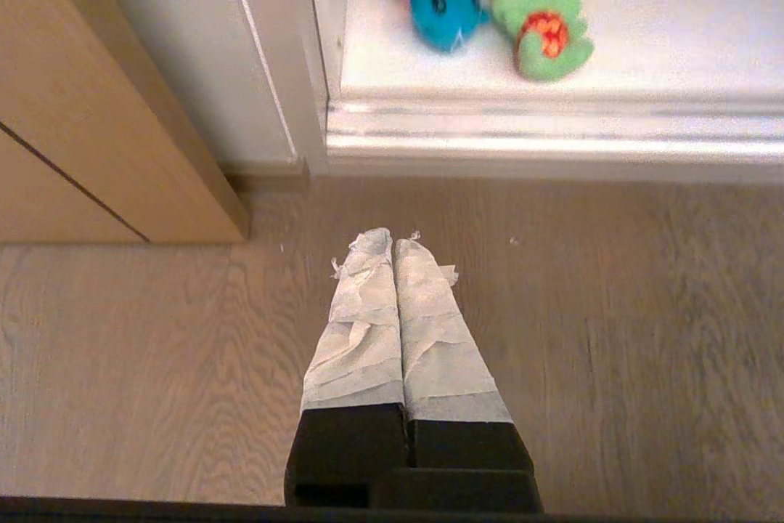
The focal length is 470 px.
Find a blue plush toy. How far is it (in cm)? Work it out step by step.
Pixel: (438, 27)
Endpoints: (415, 26), (477, 26)
Size in the image = 477 - 415 = 62 px
Physical size ≈ 9.4 cm
Depth = focal length × physical size / size in the image = 470 × 9.4 / 62 = 71.3 cm
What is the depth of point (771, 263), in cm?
70.0
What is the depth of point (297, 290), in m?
0.737
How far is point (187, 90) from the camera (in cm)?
57.7
